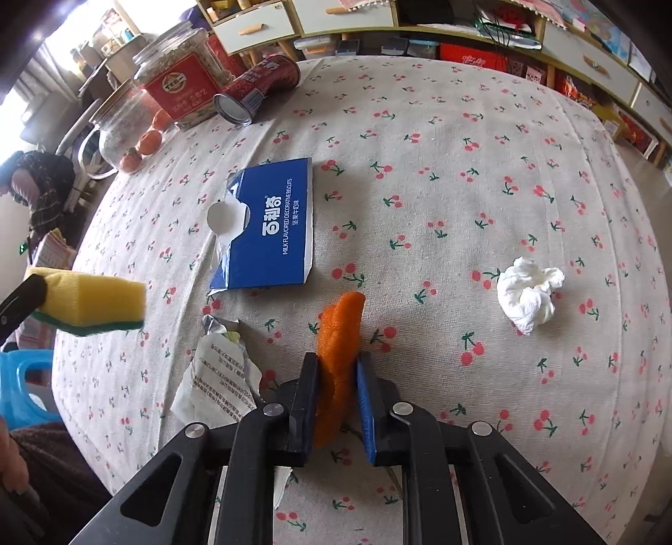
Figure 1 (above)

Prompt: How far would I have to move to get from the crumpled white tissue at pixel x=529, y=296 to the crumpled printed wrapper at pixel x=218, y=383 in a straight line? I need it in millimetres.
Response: around 159 mm

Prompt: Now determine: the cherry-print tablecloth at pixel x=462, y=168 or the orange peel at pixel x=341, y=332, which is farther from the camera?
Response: the cherry-print tablecloth

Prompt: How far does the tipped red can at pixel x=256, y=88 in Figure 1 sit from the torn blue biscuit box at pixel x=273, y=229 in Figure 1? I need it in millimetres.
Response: around 161 mm

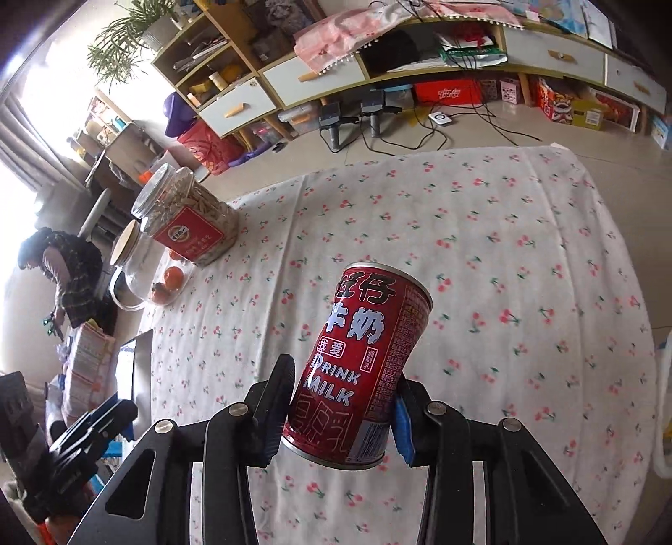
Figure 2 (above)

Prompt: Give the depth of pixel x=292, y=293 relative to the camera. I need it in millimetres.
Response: around 270 mm

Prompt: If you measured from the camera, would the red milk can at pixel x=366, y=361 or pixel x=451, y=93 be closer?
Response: the red milk can at pixel x=366, y=361

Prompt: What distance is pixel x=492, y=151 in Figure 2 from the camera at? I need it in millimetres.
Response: around 235 mm

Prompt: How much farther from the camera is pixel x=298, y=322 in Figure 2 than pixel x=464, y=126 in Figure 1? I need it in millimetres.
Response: 95 mm

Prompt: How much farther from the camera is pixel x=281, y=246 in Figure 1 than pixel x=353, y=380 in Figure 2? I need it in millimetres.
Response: 52 mm

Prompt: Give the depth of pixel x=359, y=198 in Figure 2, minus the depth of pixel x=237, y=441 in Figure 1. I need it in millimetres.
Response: 227 mm

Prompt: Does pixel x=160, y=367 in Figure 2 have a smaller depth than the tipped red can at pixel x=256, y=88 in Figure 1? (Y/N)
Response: N

